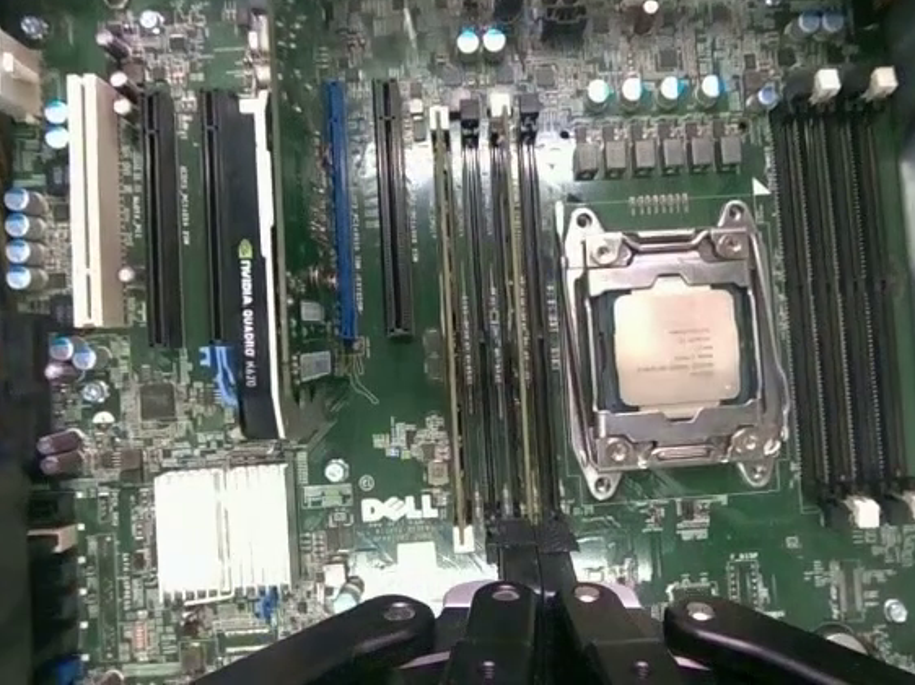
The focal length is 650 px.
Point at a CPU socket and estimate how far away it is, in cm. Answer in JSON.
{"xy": [674, 375], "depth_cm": 22.3}
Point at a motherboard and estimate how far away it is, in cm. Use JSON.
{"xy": [515, 228], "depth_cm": 23.0}
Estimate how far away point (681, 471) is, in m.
0.229
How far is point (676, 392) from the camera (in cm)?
22.3
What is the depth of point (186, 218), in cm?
22.9
